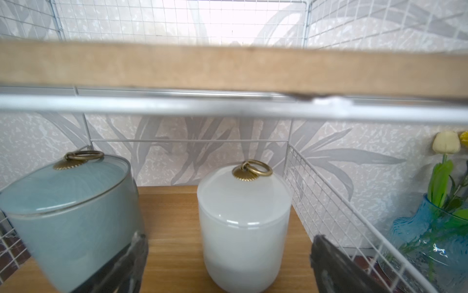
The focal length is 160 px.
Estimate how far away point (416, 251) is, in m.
0.356
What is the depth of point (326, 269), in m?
0.081
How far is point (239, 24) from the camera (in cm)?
29.5
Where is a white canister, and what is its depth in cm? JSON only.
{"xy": [244, 195], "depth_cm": 11.5}
